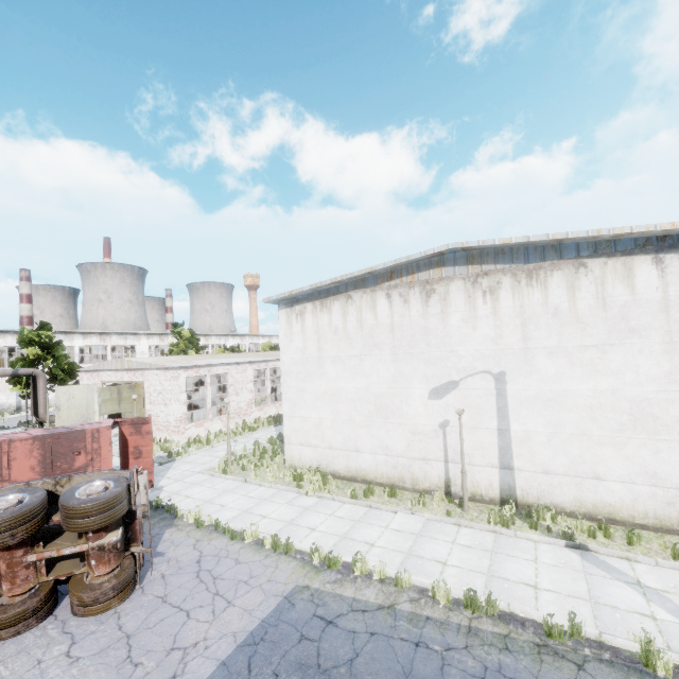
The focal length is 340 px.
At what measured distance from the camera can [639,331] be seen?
9.66 m

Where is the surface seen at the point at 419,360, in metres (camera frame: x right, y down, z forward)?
(3.02, 0.78, 12.80)

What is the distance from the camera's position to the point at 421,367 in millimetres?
12766

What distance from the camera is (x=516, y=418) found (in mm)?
11203

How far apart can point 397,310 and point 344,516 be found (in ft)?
24.9

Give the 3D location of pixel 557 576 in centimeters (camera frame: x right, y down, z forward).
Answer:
(508, 552, 791)

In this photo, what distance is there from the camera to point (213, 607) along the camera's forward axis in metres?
7.54

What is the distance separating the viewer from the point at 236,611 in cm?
738

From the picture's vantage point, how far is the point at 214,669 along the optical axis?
6.03 meters

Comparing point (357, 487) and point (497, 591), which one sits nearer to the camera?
point (497, 591)

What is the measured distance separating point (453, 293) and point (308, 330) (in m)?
6.46

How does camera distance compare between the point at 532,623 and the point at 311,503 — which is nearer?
the point at 532,623

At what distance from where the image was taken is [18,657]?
6508mm

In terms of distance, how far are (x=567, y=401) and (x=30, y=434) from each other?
18.2 metres

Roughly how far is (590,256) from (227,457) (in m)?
17.4

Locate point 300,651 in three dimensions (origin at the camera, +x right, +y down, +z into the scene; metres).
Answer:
(-0.72, 5.80, 6.30)

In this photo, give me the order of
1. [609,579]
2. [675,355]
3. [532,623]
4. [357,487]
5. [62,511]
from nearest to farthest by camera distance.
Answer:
[532,623]
[62,511]
[609,579]
[675,355]
[357,487]

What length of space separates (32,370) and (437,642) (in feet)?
110

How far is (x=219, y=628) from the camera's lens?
6.94 metres

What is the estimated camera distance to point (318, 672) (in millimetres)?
5777

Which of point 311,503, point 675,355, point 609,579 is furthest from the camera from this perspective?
point 311,503

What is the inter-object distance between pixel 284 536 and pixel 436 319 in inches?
345
